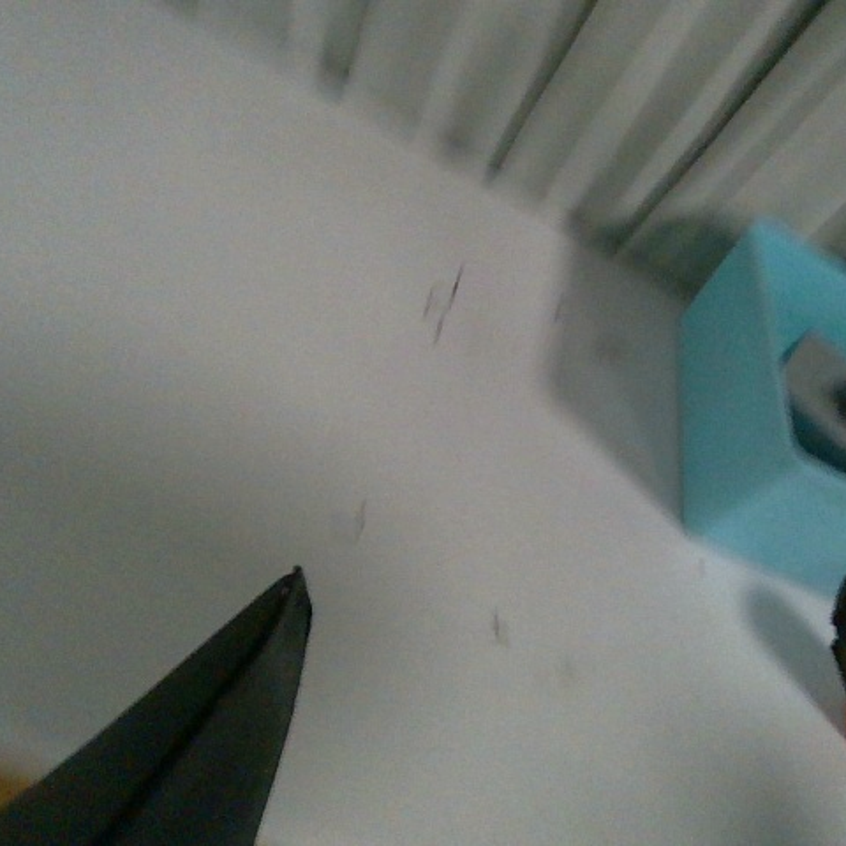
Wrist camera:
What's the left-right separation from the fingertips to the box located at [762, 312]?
16 cm to the right
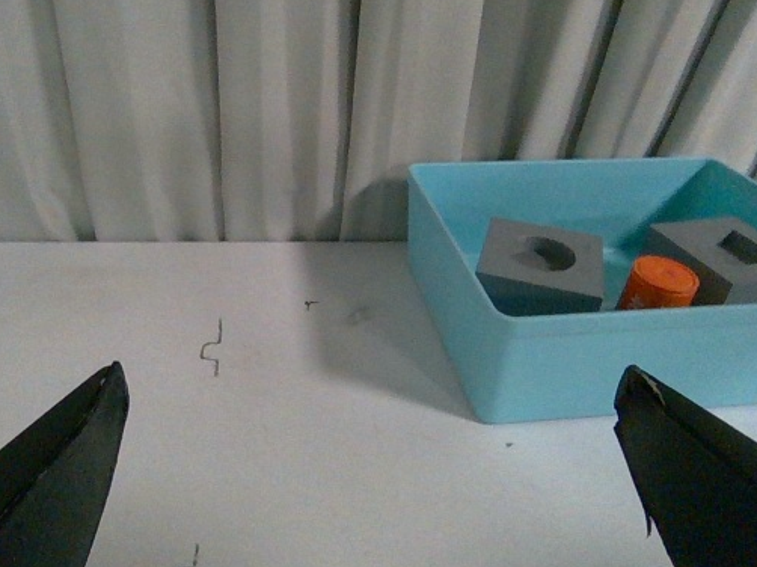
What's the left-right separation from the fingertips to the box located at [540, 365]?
15 cm to the right
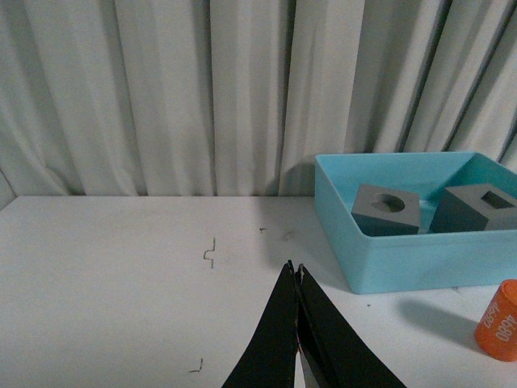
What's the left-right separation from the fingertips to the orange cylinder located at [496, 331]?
25 cm to the right
